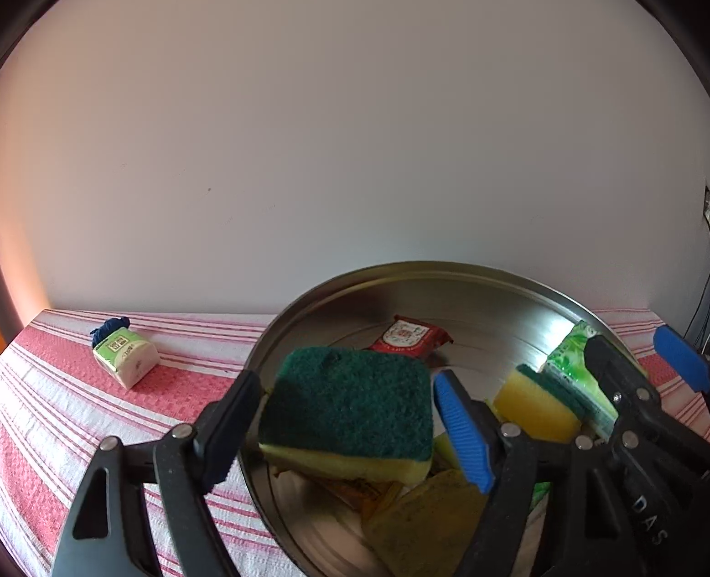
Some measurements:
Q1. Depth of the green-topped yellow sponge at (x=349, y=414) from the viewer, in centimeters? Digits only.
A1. 9.5

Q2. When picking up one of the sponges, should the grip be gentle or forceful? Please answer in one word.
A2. Gentle

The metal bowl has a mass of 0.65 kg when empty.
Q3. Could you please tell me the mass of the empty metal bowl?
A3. 0.65 kg

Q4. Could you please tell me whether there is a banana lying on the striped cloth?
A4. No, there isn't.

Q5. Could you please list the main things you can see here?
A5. Metal bowl, sponges, small packets, striped cloth, gripper

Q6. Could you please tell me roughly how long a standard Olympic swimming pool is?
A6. 50 metres

